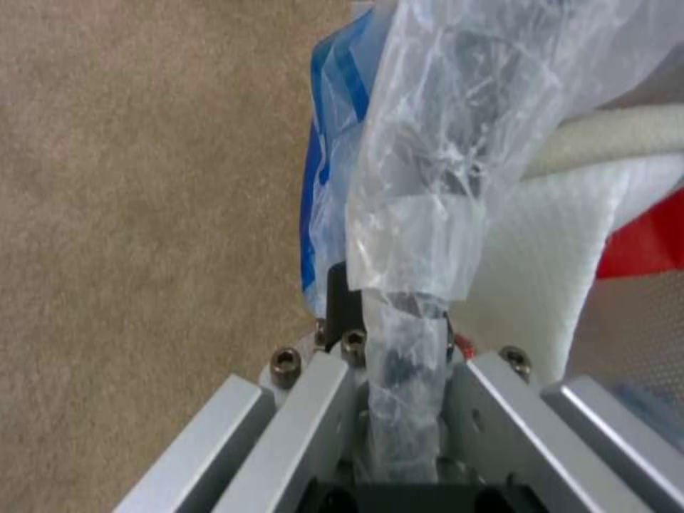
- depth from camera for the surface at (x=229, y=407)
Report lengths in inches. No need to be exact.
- Approx. 3 in
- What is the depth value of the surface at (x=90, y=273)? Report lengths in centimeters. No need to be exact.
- Approx. 34 cm
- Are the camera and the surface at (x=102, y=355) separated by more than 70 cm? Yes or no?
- No
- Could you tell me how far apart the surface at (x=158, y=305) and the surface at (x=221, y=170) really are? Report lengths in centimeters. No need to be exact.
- Approx. 13 cm
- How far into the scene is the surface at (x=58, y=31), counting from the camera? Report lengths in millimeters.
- Approx. 386 mm
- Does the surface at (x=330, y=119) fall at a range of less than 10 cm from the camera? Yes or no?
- No
